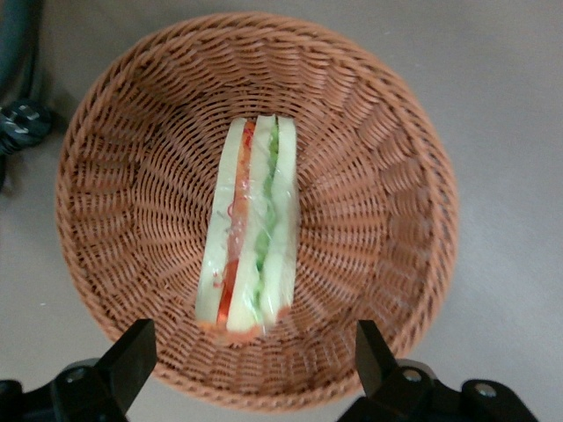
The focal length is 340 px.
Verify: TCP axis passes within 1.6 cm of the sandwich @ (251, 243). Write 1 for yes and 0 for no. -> 0
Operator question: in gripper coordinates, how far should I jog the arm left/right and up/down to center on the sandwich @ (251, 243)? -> It's 0.7 cm left and 3.0 cm up in the gripper's frame.
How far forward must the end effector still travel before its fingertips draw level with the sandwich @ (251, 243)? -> Around 4.1 cm forward.
